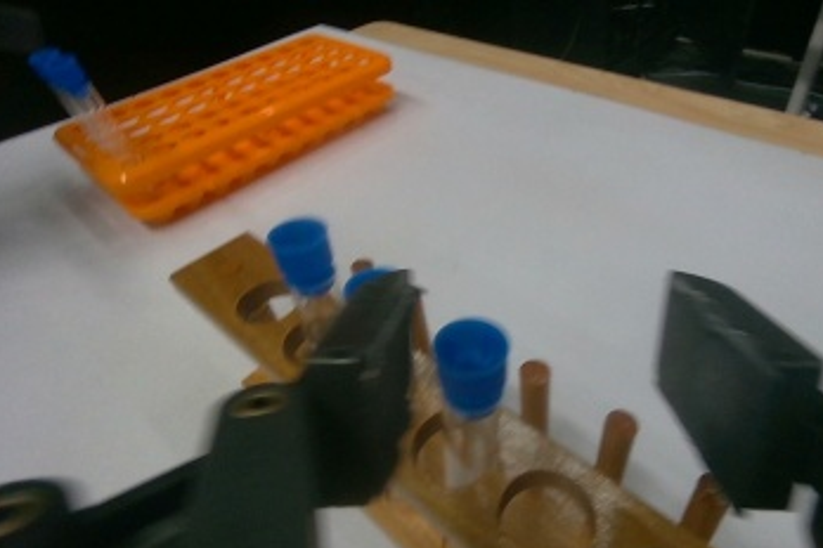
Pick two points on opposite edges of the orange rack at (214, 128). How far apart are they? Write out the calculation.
Real size ≈ 23.6 cm
Edges: (96, 180), (388, 63)
Apparent size = √((388 − 96)² + (180 − 63)²) = 315 px
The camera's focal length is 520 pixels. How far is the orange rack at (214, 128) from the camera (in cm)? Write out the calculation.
Distance from the camera = focal length × real size ÷ apparent size = 520 × 23.6 ÷ 315 = 39.0 cm
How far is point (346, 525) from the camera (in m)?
0.207
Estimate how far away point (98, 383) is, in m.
0.270
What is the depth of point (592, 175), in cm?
37.6
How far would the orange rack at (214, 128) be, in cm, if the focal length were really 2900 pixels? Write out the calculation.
Distance from the camera = focal length × real size ÷ apparent size = 2900 × 23.6 ÷ 315 = 217.3 cm
